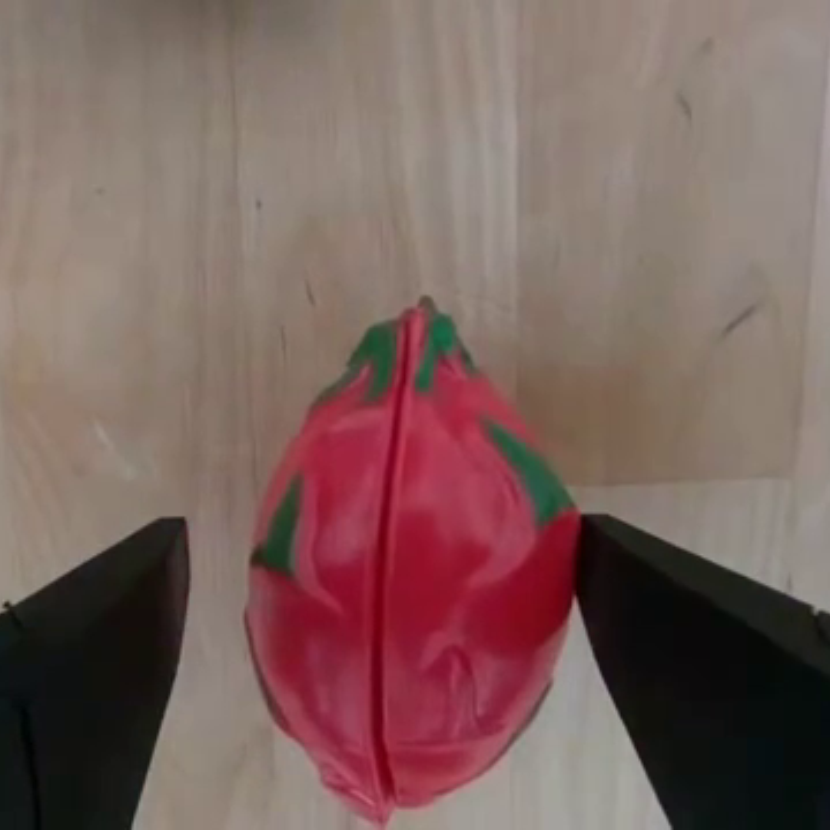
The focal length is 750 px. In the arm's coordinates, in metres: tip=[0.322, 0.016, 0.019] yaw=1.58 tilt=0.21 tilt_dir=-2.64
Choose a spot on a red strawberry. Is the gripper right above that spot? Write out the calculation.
Red strawberry: at (420, 519)
Spot straight below the gripper: (381, 546)
Error right in the image ≈ 0.005 m
Error up in the image ≈ 0.010 m
Image right, in the arm's axes = (cos(yaw), sin(yaw)) = (cos(1.58), sin(1.58)) = (-0.009, 1.000)
Image up, in the arm's axes = (-sin(yaw), cos(yaw)) = (-1.000, -0.009)
Move = error right · image right + error up · image up = 0.005 · (-0.009, 1.000) + 0.010 · (-1.000, -0.009) = (-0.010, 0.005) m
New position = tip + move = (0.322, 0.016) + (-0.010, 0.005) = (0.312, 0.021) m
Distance to move = √((-0.010)² + 0.005²) = 0.011 m
Lined up (within 0.02 m)? 0.011 < 0.02, so yes
